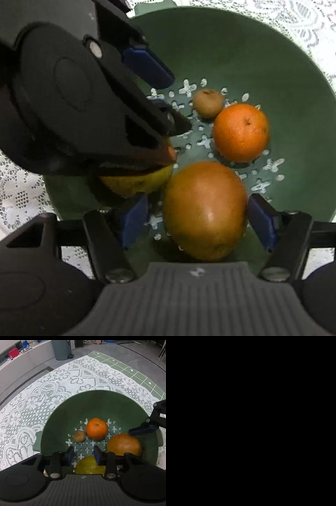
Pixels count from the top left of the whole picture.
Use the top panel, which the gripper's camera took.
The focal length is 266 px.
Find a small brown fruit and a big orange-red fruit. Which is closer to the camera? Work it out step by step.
Small brown fruit: pixel (208, 103), depth ≈ 22.6 cm
Big orange-red fruit: pixel (206, 209), depth ≈ 12.7 cm
Compare the depths: 12.7 < 22.6
Closer: big orange-red fruit
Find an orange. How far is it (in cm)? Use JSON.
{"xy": [240, 133], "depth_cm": 20.0}
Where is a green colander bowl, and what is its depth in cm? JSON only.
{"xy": [291, 82], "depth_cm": 19.7}
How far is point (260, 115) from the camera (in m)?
0.21
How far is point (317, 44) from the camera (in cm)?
29.4
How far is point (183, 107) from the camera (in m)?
0.25
